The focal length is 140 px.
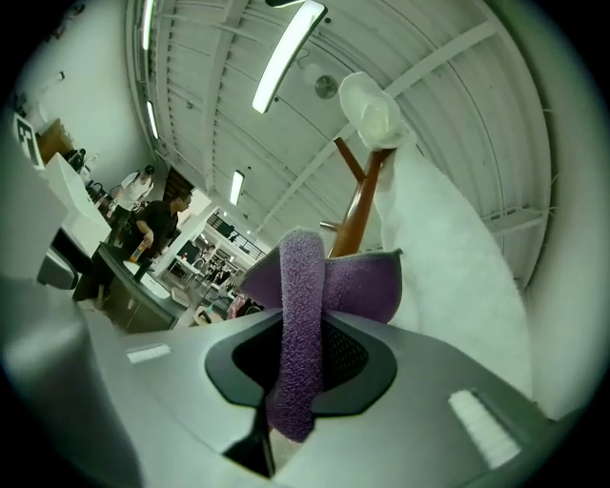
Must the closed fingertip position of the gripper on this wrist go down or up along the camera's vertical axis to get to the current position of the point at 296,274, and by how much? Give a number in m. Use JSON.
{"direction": "up", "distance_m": 0.030}

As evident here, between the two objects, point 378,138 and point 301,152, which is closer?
point 378,138

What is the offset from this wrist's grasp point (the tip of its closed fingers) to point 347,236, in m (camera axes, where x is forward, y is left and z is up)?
(0.067, -0.058, 0.055)

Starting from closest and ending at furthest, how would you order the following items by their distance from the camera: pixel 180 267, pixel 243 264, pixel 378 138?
pixel 378 138 → pixel 180 267 → pixel 243 264

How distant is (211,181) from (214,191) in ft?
1.496

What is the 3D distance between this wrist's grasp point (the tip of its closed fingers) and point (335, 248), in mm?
87

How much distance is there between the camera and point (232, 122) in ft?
5.487

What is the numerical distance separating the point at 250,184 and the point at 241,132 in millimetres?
1073

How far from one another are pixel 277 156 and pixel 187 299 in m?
2.043

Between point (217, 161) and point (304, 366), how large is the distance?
3.522 m

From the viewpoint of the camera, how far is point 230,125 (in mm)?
1722

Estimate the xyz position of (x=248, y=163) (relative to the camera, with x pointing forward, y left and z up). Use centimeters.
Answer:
(224.9, 101.2, 131.4)

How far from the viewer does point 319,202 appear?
2.279 m

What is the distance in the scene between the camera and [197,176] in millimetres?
3231

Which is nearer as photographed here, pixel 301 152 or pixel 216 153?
pixel 301 152

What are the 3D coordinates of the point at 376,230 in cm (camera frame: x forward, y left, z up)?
(218.9, -112.6, 13.7)

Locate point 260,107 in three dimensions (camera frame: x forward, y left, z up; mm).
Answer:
(1127, 465, 1343)

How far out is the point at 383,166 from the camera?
0.255 m

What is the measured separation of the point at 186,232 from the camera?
3.208 m

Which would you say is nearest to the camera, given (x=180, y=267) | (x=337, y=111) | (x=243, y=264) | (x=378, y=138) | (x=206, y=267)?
(x=378, y=138)

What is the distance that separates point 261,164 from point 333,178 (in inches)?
47.78

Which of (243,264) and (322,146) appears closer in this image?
(322,146)

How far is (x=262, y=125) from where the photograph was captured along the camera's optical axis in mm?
1570

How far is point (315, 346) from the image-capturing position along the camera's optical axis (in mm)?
82

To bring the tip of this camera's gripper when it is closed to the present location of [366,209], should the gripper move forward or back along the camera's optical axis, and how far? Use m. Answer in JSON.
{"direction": "forward", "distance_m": 0.090}

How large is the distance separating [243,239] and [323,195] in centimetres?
305.1

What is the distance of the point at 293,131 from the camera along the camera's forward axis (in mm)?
1503
